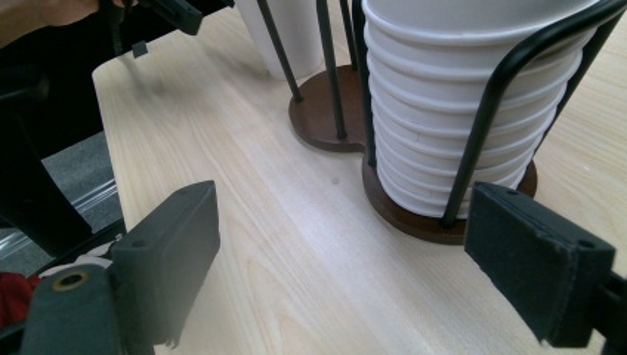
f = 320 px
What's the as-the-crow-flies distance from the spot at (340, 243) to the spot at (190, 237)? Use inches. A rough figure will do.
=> Approx. 5 inches
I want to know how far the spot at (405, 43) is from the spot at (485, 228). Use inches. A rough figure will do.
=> Approx. 3 inches
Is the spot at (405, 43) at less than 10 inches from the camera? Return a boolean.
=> True
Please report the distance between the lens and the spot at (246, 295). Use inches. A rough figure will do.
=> Approx. 8 inches
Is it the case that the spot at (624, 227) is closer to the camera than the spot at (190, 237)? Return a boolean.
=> False
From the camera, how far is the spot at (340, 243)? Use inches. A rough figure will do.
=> Approx. 8 inches
